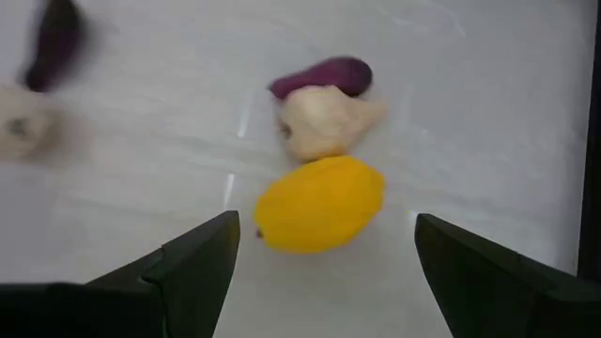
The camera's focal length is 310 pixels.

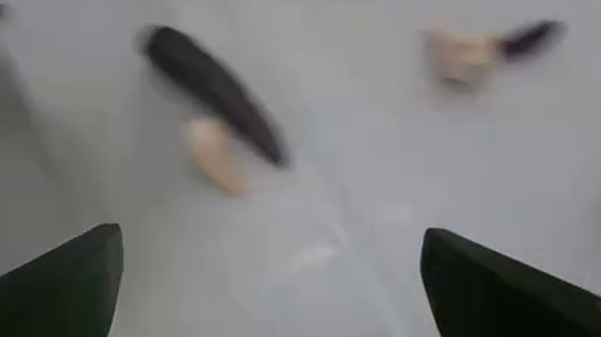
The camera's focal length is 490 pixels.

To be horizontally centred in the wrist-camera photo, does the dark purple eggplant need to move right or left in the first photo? right
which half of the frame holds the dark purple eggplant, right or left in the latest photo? left
